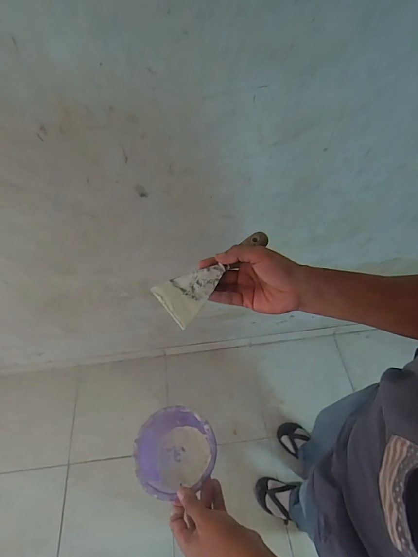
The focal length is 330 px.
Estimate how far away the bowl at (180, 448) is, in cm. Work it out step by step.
Opposite edges: (174, 406), (174, 500)
Real span across the view ≈ 15.2 cm
Apparent span = 500 - 406 = 94 px
Distance = focal length × real span / apparent span = 330 × 15.2 / 94 = 53.4 cm
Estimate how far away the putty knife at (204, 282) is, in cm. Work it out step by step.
Opposite edges: (174, 321), (263, 232)
Real span across the view ≈ 17.1 cm
Apparent span = √((263 - 174)² + (321 - 232)²) = 126 px
Distance = focal length × real span / apparent span = 330 × 17.1 / 126 = 44.8 cm
